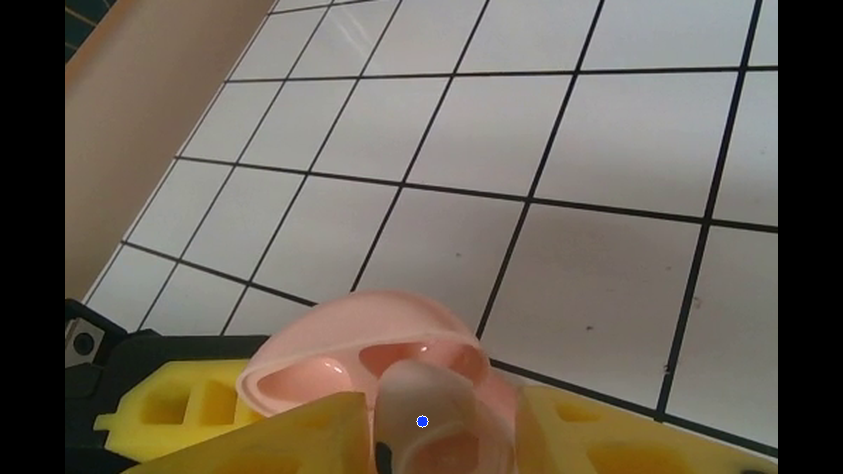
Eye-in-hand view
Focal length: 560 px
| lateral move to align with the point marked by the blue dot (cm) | 0.3 to the left |
